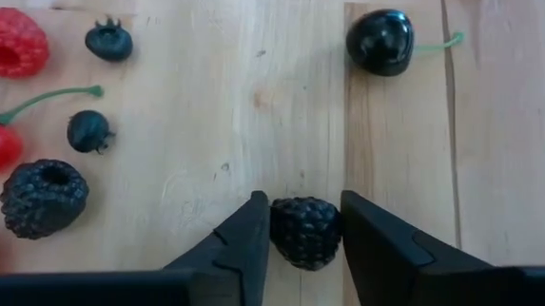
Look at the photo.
Estimate the distance between the camera and the surface at (404, 237). [millimeters] Looks like 72 mm.
Tell me the distance between the camera and the dark cherry located at (380, 42). [millimeters] The dark cherry located at (380, 42) sits about 109 mm away.
Estimate how far the dark cherry located at (380, 42) lies from the surface at (404, 237) in the physical scene. [millimeters] Best guess: 71 mm.
Given the surface at (511, 120) and the blackberry located at (305, 231), return the one closer to the camera. The nearer one is the blackberry located at (305, 231).
Say whether the surface at (114, 239) is located less than 50 mm from the camera that shot this. No
